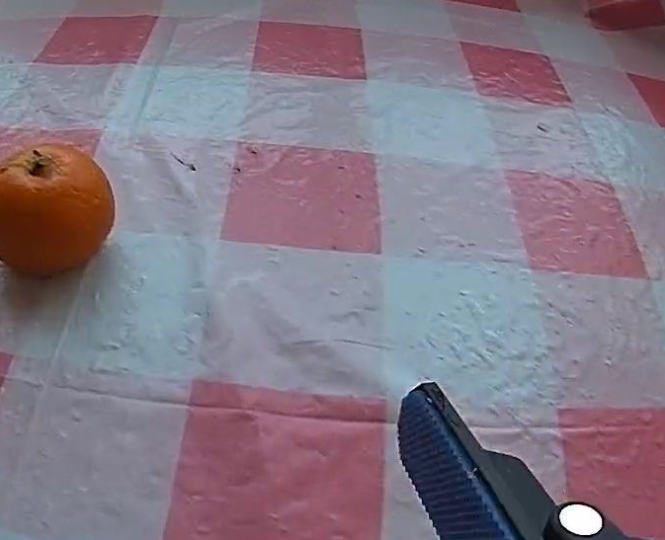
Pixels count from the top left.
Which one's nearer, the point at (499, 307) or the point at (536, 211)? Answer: the point at (499, 307)
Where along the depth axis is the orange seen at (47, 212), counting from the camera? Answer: 16.8 centimeters
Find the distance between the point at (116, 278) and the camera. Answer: 19.2 centimeters
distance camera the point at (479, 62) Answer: 31.2 centimeters
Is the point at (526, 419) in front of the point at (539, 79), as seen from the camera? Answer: yes
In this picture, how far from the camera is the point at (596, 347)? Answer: 19.9 centimeters
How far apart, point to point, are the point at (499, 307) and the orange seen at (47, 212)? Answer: 15.1 centimeters
